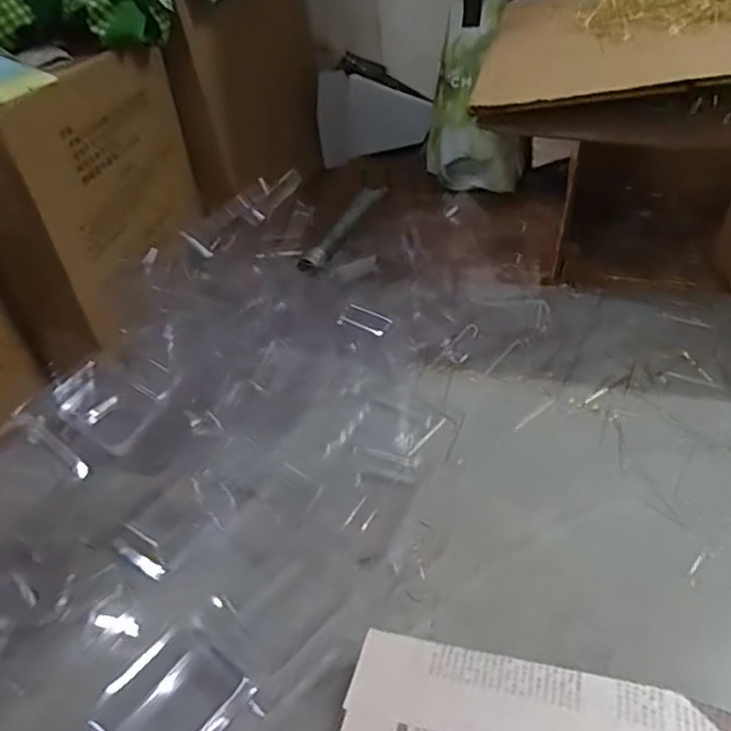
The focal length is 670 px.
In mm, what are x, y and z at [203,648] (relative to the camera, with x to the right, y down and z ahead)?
(-101, 176, 438)

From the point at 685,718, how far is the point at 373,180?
30.43 inches

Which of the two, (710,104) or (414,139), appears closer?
(710,104)

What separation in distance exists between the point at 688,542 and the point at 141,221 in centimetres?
58.5

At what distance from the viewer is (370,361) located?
0.629 m

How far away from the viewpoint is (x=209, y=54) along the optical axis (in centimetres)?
74.6

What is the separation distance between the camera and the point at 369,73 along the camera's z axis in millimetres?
990

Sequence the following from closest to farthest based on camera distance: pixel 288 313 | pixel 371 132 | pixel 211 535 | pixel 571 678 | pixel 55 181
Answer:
1. pixel 571 678
2. pixel 211 535
3. pixel 55 181
4. pixel 288 313
5. pixel 371 132

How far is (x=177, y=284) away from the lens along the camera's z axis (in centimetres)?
70.1

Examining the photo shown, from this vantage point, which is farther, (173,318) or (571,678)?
(173,318)

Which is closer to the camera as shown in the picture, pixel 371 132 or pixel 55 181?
pixel 55 181

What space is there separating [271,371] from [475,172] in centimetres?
46.5

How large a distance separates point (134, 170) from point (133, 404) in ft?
0.789

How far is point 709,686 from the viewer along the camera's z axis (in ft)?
1.284

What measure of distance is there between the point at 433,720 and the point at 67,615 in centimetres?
26.7

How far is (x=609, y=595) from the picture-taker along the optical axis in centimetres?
43.8

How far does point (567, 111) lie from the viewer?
0.543 m

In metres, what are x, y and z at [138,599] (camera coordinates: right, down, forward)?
(-0.152, 0.156, 0.469)

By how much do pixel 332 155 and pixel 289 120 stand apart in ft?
0.399

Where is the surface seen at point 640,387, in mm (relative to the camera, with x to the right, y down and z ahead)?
(242, 18, 581)

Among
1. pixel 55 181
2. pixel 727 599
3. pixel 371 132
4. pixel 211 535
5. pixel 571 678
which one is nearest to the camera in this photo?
pixel 571 678

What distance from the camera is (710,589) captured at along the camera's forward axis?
43.4cm

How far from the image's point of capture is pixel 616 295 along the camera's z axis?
700 mm
